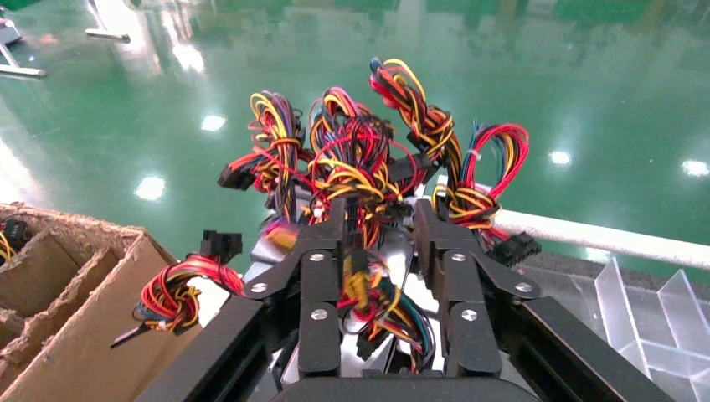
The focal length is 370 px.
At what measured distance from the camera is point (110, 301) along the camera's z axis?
37.4cm

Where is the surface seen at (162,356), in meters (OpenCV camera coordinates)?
(-0.238, 0.185, 0.443)

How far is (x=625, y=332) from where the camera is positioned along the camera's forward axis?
385mm

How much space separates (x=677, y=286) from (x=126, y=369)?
63.4 centimetres

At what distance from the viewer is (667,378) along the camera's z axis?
38.3cm

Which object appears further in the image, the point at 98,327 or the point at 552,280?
the point at 552,280

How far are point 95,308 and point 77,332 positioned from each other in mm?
26

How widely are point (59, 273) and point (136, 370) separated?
0.188 meters

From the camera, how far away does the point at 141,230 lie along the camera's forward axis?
1.391ft

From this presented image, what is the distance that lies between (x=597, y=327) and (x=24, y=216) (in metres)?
0.712

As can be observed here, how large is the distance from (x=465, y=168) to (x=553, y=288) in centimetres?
25.6

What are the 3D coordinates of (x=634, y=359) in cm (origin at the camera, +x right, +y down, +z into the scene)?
(27.9, 15.6, 36.5)

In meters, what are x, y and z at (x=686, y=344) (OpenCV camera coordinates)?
(0.363, 0.154, 0.400)

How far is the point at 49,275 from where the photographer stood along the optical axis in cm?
46.7

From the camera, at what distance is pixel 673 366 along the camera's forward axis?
1.227 ft

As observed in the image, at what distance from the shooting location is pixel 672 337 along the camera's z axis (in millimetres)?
415

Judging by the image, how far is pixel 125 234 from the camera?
42.4 cm

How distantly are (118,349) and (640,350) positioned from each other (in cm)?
53.6

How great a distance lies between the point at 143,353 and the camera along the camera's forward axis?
0.416 meters
